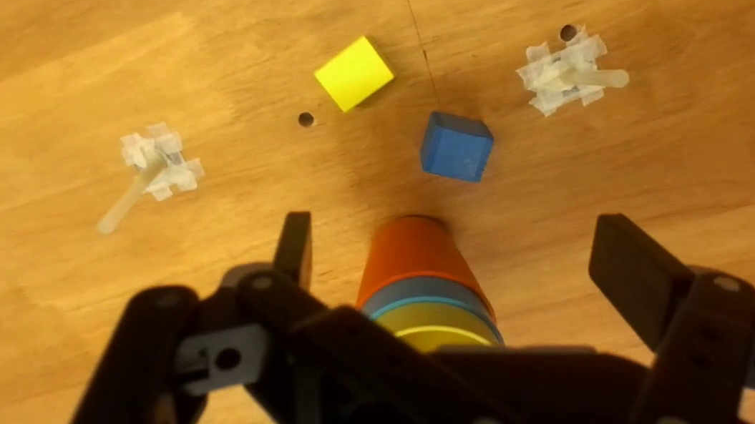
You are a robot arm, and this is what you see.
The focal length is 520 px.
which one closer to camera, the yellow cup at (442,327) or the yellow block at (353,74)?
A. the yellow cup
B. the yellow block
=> A
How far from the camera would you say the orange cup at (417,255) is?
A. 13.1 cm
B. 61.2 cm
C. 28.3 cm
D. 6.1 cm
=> C
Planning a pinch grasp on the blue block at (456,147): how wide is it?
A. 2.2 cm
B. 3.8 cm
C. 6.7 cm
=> B
